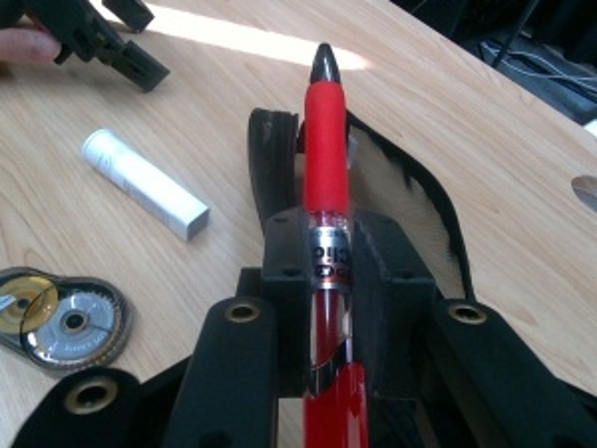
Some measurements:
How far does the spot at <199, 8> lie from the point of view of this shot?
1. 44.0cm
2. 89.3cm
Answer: 1
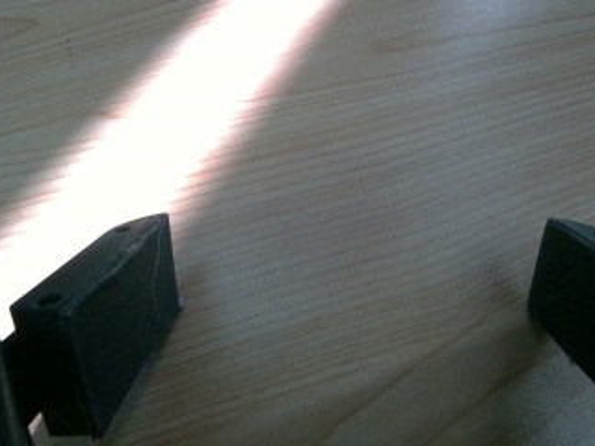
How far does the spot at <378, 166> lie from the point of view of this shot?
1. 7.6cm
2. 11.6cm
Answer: 2
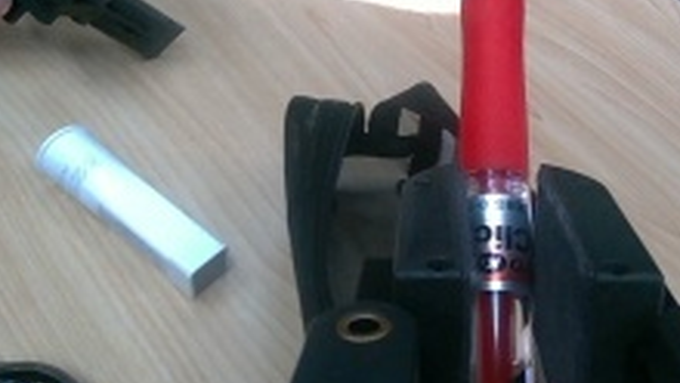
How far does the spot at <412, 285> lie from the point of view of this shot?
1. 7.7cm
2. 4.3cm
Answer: 1
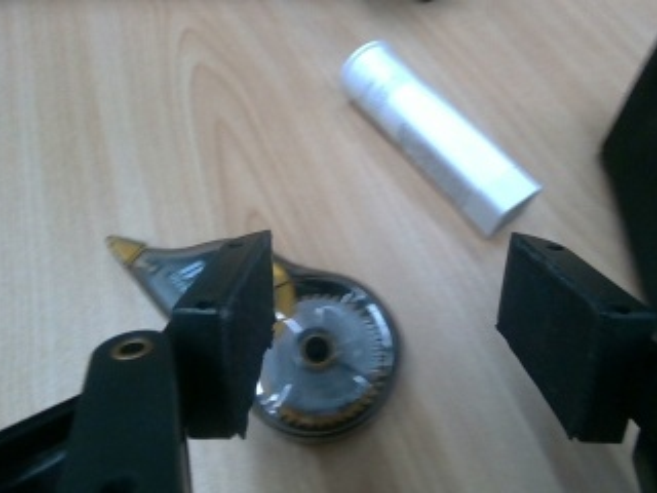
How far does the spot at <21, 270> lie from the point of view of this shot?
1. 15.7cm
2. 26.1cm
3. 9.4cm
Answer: 1
